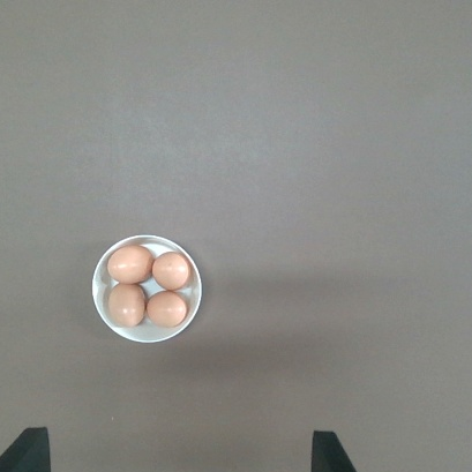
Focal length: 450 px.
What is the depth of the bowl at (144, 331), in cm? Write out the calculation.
True size ≈ 12.0 cm
Edges: (92, 289), (201, 289)
Size in the image = 201 - 92 = 109 px
Distance = focal length × true size / size in the image = 450 × 12.0 / 109 = 49.5 cm
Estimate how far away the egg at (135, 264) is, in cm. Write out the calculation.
True size ≈ 4.7 cm
Edges: (107, 264), (151, 264)
Size in the image = 151 - 107 = 44 px
Distance = focal length × true size / size in the image = 450 × 4.7 / 44 = 48.1 cm
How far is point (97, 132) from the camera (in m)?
0.505
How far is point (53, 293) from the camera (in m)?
0.534
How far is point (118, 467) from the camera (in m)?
0.567
